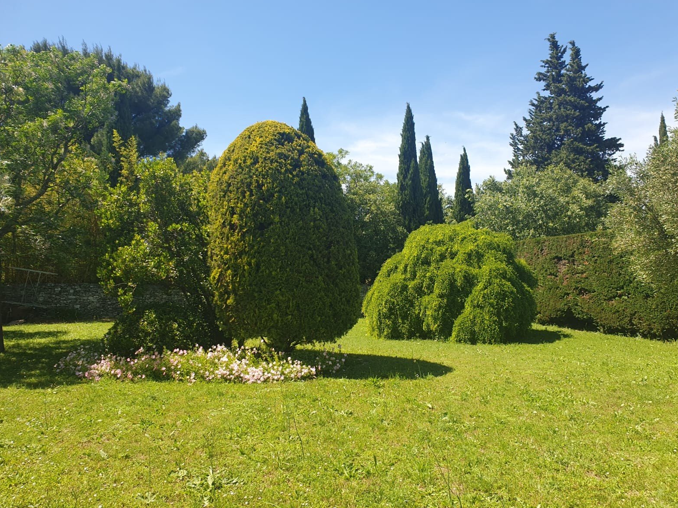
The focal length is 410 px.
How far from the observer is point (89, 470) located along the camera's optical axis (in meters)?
3.58

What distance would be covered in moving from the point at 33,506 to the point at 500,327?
34.6 feet

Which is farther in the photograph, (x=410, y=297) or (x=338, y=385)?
(x=410, y=297)

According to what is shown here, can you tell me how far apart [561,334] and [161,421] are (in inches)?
471

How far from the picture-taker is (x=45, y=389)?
250 inches

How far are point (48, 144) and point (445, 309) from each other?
10845 millimetres

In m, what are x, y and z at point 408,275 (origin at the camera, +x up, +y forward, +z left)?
(-0.71, 13.11, -2.24)

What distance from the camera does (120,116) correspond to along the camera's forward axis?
83.8 feet

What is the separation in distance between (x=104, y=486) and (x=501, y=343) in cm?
993

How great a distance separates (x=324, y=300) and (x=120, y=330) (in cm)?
402

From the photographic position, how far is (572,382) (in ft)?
20.9

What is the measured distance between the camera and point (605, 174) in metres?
30.1

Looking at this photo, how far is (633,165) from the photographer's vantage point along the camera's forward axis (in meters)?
13.0

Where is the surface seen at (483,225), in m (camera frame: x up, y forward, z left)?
(1.91, 27.57, -9.78)

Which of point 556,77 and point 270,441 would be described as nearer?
point 270,441

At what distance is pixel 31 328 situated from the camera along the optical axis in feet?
49.0

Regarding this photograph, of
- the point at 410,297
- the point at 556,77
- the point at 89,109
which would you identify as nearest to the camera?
the point at 89,109

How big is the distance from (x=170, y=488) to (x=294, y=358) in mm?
4292

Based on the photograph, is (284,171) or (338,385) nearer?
(338,385)

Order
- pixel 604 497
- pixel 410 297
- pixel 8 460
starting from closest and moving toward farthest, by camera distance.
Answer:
1. pixel 604 497
2. pixel 8 460
3. pixel 410 297

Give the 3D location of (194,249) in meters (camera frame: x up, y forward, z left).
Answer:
(0.08, 8.51, 3.00)

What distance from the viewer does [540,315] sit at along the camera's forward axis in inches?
611

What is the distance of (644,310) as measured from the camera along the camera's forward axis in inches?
470
